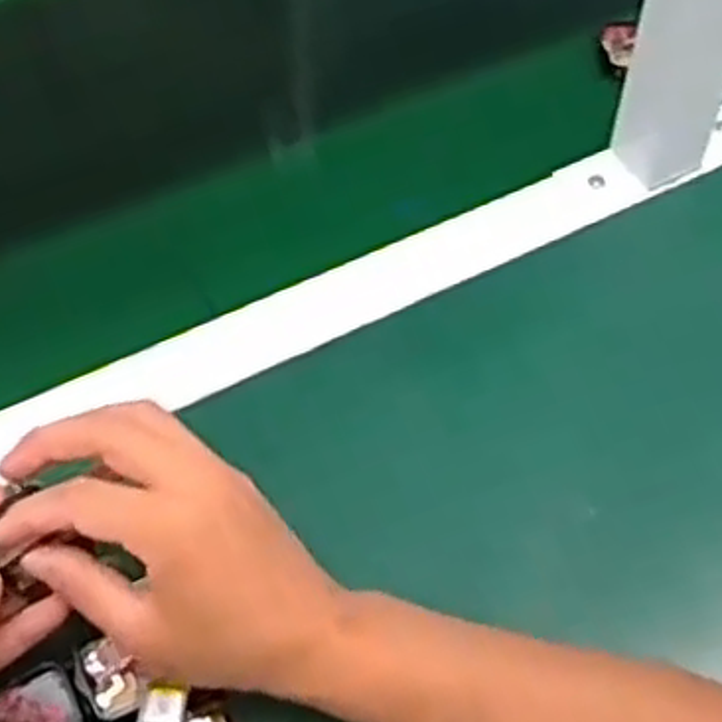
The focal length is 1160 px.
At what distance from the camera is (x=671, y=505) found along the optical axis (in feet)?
1.890

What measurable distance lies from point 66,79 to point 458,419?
459 mm

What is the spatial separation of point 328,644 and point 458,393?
0.203 metres

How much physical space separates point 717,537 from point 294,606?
23.6 centimetres

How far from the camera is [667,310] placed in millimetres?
600

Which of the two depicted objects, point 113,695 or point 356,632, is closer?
point 356,632

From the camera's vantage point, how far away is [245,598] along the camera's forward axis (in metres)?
0.433

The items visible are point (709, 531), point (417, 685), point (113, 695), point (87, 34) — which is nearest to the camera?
point (417, 685)

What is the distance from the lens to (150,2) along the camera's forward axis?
2.936 feet

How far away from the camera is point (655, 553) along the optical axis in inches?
22.69

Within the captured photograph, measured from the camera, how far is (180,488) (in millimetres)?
440

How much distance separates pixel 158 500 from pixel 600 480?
0.248 metres

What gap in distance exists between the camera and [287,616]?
0.437 meters

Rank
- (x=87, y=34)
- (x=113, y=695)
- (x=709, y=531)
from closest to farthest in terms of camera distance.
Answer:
(x=113, y=695), (x=709, y=531), (x=87, y=34)

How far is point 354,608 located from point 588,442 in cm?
18.7

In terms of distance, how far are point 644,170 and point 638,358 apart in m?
0.118

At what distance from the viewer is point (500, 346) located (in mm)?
606

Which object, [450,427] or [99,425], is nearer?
[99,425]

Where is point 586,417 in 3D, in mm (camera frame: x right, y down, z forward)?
(116, 29, 592)

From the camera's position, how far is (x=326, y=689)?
43.3 centimetres

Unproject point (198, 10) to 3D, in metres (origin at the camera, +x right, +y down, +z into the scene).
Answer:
(-0.128, -0.276, 0.921)

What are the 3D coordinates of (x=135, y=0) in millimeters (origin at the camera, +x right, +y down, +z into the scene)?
(-171, -273, 887)
